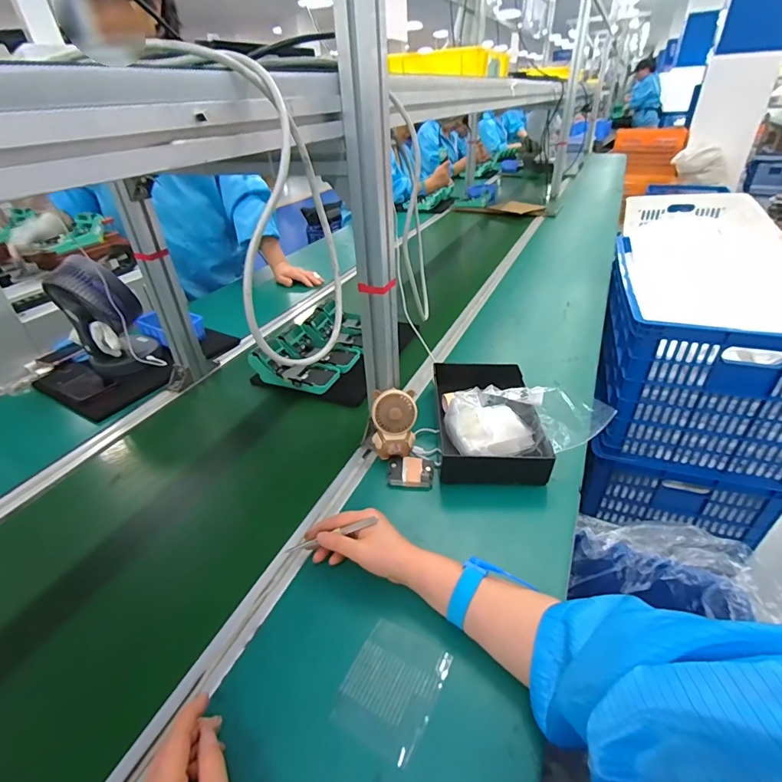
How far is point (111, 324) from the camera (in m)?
0.787
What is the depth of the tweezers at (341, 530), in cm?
52.3
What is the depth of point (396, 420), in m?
0.634
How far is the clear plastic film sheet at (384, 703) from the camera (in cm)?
42.5
